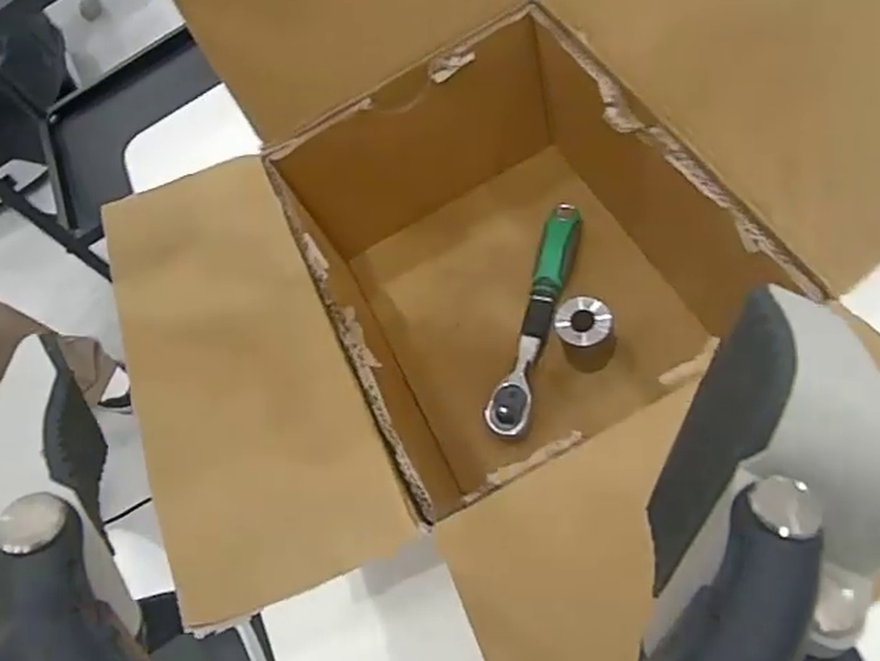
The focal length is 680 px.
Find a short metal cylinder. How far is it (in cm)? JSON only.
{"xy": [581, 320], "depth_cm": 48.2}
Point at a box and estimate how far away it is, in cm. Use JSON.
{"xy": [741, 106], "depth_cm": 36.4}
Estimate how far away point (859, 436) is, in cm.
7.8
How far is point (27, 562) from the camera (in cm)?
7.6
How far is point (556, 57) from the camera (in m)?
0.496
